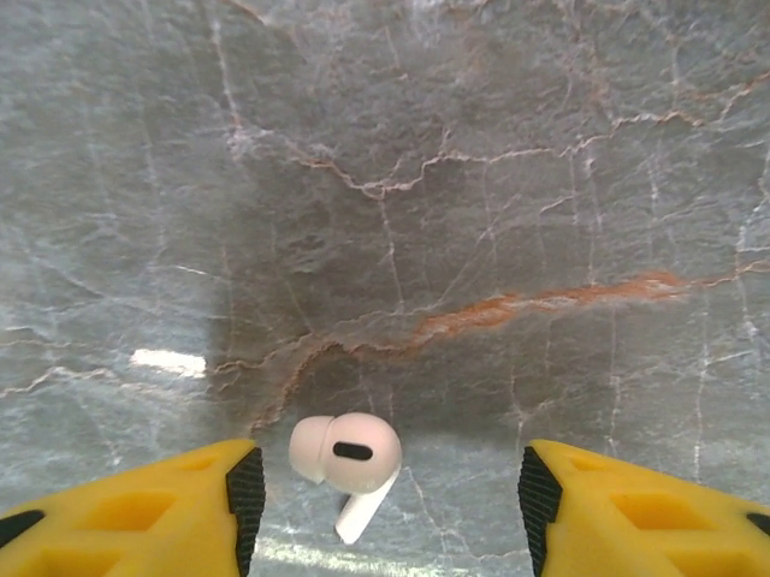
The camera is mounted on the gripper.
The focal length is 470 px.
How far is the white stemmed plastic earbud from the end of the gripper fingers (centimeters)? Round it.
Roughly 1 centimetre.
